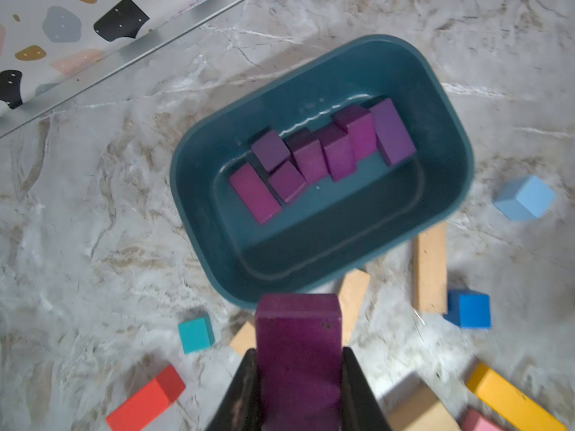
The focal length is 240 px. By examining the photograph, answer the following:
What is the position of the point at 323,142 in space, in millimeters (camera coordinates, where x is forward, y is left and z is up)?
(246, -37, 69)

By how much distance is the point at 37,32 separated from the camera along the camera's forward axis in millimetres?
270

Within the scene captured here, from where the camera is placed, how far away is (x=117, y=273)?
0.903 ft

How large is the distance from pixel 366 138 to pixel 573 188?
0.234 meters

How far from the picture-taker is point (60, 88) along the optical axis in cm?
31.2

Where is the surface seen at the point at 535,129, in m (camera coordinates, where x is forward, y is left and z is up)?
(0.253, -0.276, 0.090)

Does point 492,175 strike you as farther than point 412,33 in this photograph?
No

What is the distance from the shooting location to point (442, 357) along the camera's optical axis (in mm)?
239

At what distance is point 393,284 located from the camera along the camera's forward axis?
24.9cm

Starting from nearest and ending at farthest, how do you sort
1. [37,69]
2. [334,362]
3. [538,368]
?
[334,362] < [538,368] < [37,69]

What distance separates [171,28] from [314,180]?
244 mm

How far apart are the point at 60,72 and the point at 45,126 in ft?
0.214

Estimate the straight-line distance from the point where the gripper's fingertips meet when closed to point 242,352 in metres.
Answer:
0.166

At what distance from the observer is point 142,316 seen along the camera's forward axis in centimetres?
26.8

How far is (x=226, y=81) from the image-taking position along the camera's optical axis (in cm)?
28.5

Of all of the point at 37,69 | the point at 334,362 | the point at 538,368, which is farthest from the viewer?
the point at 37,69

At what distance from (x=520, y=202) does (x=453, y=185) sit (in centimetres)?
8.3

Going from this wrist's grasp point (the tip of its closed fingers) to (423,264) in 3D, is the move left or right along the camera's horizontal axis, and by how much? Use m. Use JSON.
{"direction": "right", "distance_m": 0.131}

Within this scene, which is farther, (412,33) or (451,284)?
(412,33)

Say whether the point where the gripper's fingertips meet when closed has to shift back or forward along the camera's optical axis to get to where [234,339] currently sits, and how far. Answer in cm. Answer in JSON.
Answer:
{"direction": "forward", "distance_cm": 14.7}

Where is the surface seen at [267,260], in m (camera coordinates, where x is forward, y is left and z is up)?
(0.260, 0.020, -0.045)

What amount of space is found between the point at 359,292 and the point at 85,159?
33.1cm

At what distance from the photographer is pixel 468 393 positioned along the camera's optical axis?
233 mm

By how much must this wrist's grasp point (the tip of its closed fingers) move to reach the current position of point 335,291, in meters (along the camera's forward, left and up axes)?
(0.159, -0.045, -0.023)

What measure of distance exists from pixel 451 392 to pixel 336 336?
25.8 cm

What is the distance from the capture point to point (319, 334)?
0.250ft
